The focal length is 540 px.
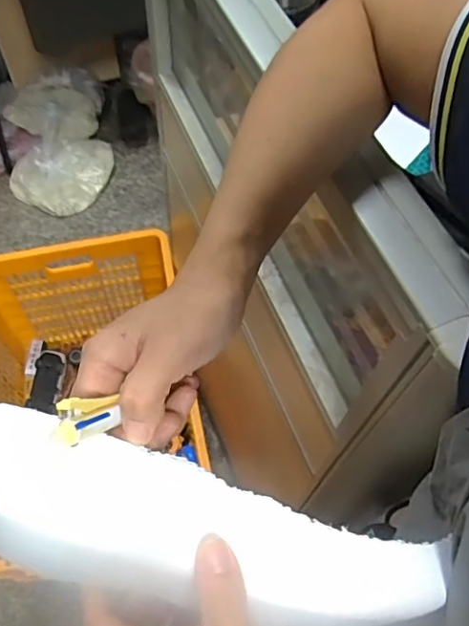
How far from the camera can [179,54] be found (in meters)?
0.706

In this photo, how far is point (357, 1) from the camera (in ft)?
1.141

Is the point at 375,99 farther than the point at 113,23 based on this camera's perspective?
No

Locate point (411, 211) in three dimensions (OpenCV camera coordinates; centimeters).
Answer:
(10.7, -6.2, 36.2)

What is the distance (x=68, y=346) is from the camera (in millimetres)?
1406

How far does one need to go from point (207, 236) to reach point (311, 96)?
113 millimetres

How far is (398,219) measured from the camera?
1.164 feet

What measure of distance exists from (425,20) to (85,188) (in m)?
1.407

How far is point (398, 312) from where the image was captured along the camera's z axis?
34.2cm

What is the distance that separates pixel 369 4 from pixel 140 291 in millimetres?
1040

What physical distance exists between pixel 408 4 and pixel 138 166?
4.777 feet

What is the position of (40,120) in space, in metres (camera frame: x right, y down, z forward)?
(-0.601, -0.580, 1.621)

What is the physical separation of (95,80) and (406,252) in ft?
5.418

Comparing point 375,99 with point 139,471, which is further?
point 375,99

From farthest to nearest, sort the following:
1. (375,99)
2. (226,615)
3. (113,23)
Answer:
1. (113,23)
2. (375,99)
3. (226,615)

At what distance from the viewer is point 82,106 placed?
5.561 feet

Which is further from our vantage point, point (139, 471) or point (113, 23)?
point (113, 23)

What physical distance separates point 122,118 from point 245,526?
5.565ft

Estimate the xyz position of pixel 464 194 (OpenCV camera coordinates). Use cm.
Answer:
(11.3, -5.9, 29.7)

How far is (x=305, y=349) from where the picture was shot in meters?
0.553

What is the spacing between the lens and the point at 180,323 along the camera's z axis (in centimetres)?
26.0

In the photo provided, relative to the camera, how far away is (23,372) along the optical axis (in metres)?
1.338

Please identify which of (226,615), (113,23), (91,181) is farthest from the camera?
(91,181)
